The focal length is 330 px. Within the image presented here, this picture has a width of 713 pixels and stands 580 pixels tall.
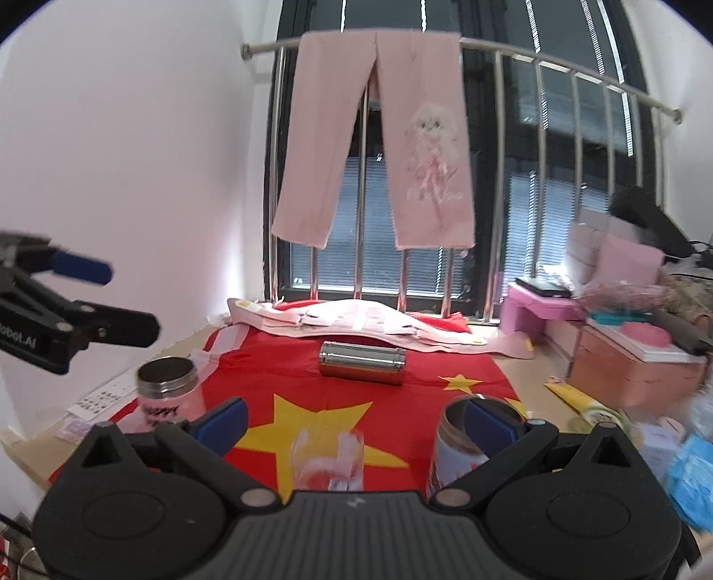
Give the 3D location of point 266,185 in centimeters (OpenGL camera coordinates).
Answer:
(-29.1, 41.9, -94.9)

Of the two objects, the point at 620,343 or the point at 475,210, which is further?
the point at 475,210

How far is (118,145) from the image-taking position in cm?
42.9

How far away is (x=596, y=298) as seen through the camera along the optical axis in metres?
0.52

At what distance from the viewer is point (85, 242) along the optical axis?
408 mm

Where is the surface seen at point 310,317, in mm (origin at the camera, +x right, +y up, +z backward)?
(-123, 5, -818)

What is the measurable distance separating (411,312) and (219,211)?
64.8 cm

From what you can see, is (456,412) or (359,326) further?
(359,326)

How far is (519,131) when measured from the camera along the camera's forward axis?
800mm

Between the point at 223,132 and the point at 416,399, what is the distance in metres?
0.86

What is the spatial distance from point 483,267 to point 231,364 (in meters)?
0.74

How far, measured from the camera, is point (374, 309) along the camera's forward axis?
2.881ft

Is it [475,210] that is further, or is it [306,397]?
[475,210]

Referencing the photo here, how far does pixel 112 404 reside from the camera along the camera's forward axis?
42.1cm

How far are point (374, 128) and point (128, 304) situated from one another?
2.513 feet

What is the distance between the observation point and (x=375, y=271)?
0.99 m

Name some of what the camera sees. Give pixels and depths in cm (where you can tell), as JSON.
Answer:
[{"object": "clear glass", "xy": [327, 459]}, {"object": "red flag cloth", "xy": [311, 388], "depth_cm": 54.7}, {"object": "pale folded fabric", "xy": [356, 321], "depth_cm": 80.7}, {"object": "pink cup", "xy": [166, 393], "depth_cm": 30.4}]

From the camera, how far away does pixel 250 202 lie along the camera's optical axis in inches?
39.29
